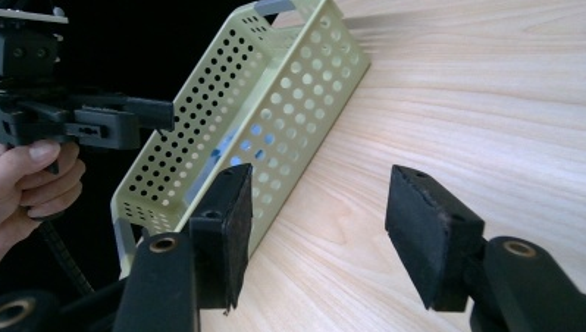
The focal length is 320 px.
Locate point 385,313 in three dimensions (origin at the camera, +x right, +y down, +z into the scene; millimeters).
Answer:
(55, 88, 192)

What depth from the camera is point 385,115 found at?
0.868ft

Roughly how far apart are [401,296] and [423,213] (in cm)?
13.1

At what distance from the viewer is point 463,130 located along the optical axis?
0.212 meters

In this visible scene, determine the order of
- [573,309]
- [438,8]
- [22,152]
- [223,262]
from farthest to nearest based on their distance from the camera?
[438,8]
[22,152]
[223,262]
[573,309]

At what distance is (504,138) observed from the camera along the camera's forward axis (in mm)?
191

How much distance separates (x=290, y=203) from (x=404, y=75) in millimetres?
150

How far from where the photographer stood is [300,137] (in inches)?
11.16

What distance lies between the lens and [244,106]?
44.9 cm

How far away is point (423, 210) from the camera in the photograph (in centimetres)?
8.1

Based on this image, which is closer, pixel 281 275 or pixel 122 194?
pixel 281 275

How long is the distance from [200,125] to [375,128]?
0.835ft

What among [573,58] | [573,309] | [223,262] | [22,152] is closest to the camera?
[573,309]

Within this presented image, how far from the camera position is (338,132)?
294 mm

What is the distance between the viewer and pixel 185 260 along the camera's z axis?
0.208ft

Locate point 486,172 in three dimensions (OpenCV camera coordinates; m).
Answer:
(0.114, 0.004, 0.189)

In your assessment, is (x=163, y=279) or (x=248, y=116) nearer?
(x=163, y=279)

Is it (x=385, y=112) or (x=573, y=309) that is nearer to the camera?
(x=573, y=309)

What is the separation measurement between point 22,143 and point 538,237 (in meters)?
0.300

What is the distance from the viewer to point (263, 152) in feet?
0.874

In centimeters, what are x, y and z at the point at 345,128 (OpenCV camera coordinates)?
(4.8, -3.4, 29.0)

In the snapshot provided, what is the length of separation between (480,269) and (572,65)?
186 millimetres

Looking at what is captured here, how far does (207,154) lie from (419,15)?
0.308 meters
